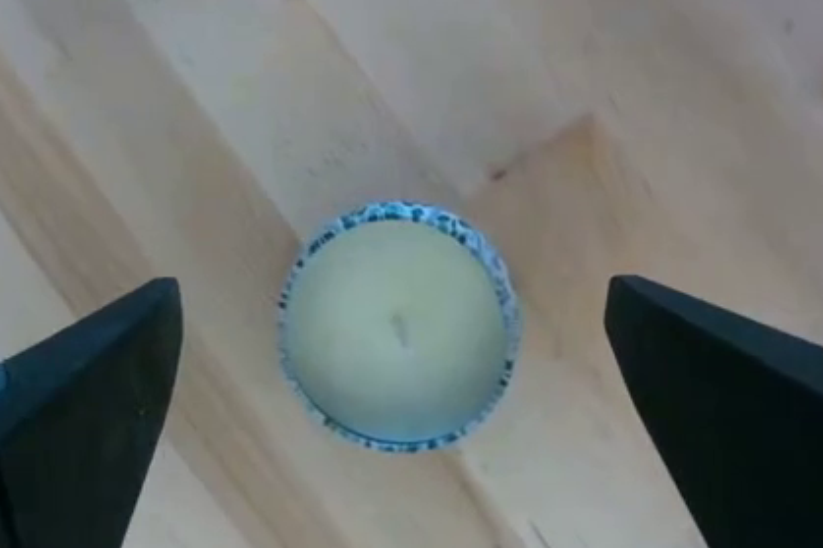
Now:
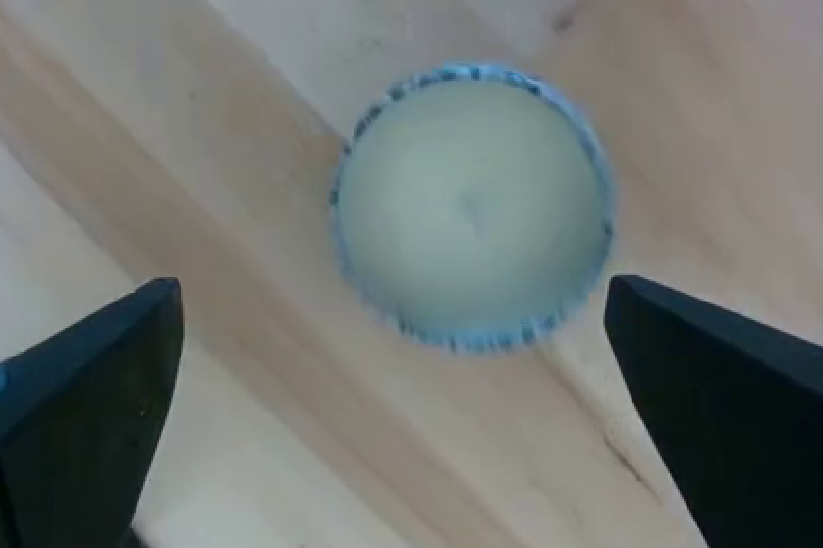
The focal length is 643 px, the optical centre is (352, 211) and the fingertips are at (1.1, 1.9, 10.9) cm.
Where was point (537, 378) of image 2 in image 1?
[439, 478]
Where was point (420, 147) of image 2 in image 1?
[363, 270]
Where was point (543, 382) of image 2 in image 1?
[444, 482]
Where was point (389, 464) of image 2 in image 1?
[298, 544]
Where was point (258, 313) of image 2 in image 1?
[199, 386]
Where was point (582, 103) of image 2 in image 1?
[502, 246]
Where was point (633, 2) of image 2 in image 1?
[558, 169]
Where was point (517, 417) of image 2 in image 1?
[417, 513]
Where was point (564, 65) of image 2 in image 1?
[495, 210]
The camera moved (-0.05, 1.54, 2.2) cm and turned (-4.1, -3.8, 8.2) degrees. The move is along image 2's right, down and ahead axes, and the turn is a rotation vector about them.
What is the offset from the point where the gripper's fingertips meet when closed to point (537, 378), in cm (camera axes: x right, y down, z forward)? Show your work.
In image 1: (439, 478)
Lens distortion: small
With the camera's turn undone = (439, 478) rotated by (4.1, 3.8, -8.2) degrees = (514, 411)
Disparity in y = 411 - 378 = 33 px
Pixels from centre = 411 - 211 = 200 px
Depth = (focal length * move down - pixels from centre * move ahead) / disparity = (643 * 1.54 - 200 * 2.2) / 33 = (990.22 - 440) / 33 = 550.22 / 33 = 16.7 cm
Right of the camera = (x - centre x) * depth / focal length = (537 - 352) * 16.7 / 643 = 4.8 cm
Down from the camera = (y - centre y) * depth / focal length = (378 - 211) * 16.7 / 643 = 4.3 cm
From the fingertips = (right, down, depth) - fingertips = (4.8, 4.3, 16.7) - (1.1, 1.9, 10.9) = (3.7, 2.4, 5.8) cm
Between the fingers? no
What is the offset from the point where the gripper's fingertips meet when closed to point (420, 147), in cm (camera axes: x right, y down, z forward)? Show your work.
In image 1: (363, 270)
Lens distortion: small
With the camera's turn undone = (363, 270) rotated by (4.1, 3.8, -8.2) degrees = (411, 219)
Disparity in y = 219 - 147 = 72 px
Pixels from centre = 219 - 211 = 8 px
Depth = (focal length * move down - pixels from centre * move ahead) / disparity = (643 * 1.54 - 8 * 2.2) / 72 = (990.22 - 17.6) / 72 = 972.62 / 72 = 13.5 cm
Right of the camera = (x - centre x) * depth / focal length = (420 - 352) * 13.5 / 643 = 1.4 cm
Down from the camera = (y - centre y) * depth / focal length = (147 - 211) * 13.5 / 643 = -1.3 cm
From the fingertips = (right, down, depth) - fingertips = (1.4, -1.3, 13.5) - (1.1, 1.9, 10.9) = (0.3, -3.2, 2.6) cm
Between the fingers? no
